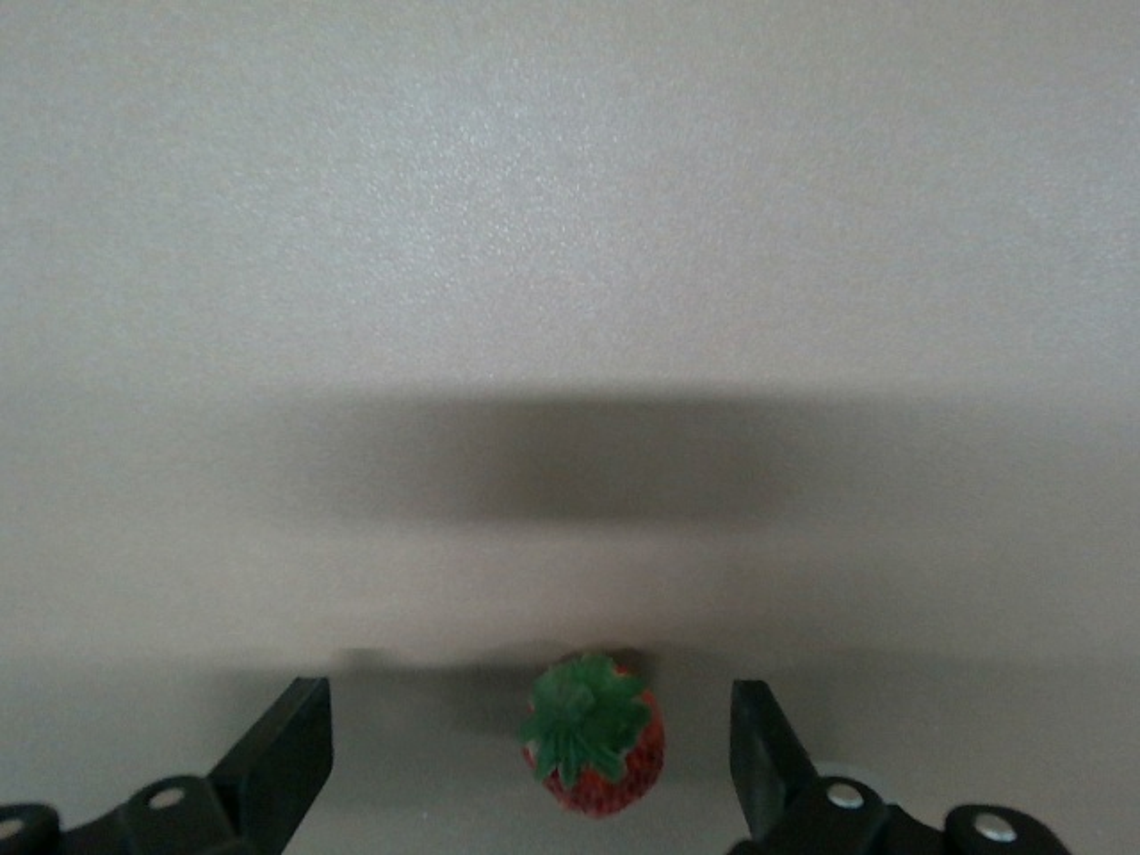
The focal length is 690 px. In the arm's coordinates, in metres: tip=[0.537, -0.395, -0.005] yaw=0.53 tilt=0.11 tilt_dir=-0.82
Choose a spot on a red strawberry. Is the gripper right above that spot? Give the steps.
Red strawberry: at (592, 734)
Where the gripper would land: (532, 696)
Error right in the picture ≈ 0.014 m
Error up in the picture ≈ 0.004 m
Picture right, in the arm's axes = (cos(yaw), sin(yaw)) = (cos(0.53), sin(0.53)) = (0.863, 0.506)
Picture up, in the arm's axes = (-sin(yaw), cos(yaw)) = (-0.506, 0.863)
Move = error right × picture right + error up × picture up = 0.014 × (0.863, 0.506) + 0.004 × (-0.506, 0.863) = (0.010, 0.011) m
New position = tip + move = (0.537, -0.395) + (0.010, 0.011) = (0.547, -0.384) m
Distance to move = √(0.010² + 0.011²) = 0.015 m
Lined up (within 0.02 m)? 0.015 < 0.02, so yes
